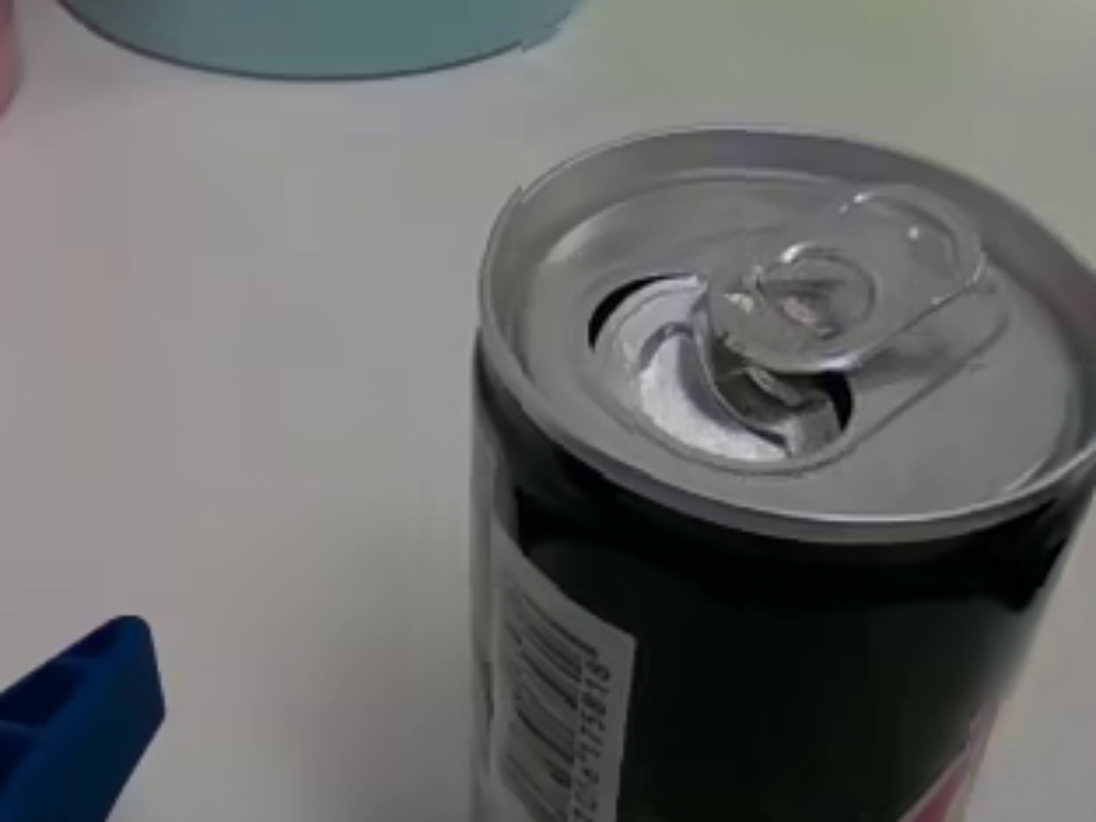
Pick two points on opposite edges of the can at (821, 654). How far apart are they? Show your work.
Physical size ≈ 4.6 cm
Opposite edges: (474, 646), (1016, 659)
Size in the image = √((1016 − 474)² + (659 − 646)²) = 542 px
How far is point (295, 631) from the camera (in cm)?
20.4
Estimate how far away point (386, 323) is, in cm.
26.8
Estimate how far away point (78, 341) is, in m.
0.26
